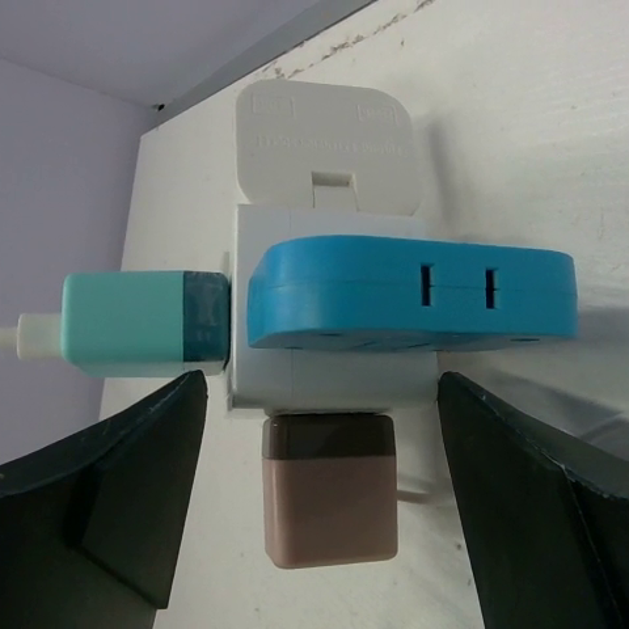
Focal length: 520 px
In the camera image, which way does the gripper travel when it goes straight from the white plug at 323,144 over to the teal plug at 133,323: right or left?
Left.
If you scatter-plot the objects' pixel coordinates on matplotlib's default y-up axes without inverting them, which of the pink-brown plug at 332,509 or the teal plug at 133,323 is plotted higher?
The pink-brown plug.
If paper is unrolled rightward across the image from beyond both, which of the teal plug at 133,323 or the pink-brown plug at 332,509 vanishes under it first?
The teal plug.
